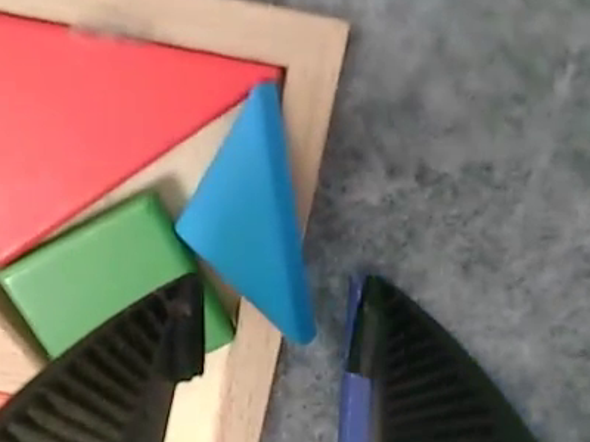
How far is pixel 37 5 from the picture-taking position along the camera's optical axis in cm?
11.4

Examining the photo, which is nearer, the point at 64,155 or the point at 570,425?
the point at 64,155

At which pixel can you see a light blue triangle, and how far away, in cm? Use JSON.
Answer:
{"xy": [251, 214], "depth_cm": 11.9}

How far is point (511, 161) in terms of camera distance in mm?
141

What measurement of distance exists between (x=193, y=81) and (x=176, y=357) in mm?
49

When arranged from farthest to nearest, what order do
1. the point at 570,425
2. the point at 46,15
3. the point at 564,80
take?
1. the point at 570,425
2. the point at 564,80
3. the point at 46,15

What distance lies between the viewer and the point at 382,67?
0.438 ft

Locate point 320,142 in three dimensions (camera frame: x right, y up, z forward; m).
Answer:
(0.005, 0.015, 0.126)

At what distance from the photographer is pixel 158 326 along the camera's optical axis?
0.360 feet

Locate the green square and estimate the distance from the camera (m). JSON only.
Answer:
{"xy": [92, 264], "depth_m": 0.130}

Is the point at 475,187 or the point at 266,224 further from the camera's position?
the point at 475,187

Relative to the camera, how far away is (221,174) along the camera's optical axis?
12.0 cm

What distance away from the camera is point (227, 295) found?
0.139 metres

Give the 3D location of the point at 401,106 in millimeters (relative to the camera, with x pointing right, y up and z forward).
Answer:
(21, 23, 136)

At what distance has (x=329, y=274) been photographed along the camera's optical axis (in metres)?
0.147

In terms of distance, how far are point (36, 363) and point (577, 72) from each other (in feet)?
0.406

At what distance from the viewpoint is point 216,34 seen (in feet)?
0.388

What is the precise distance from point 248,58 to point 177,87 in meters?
0.014

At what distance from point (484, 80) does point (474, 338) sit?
2.22 inches
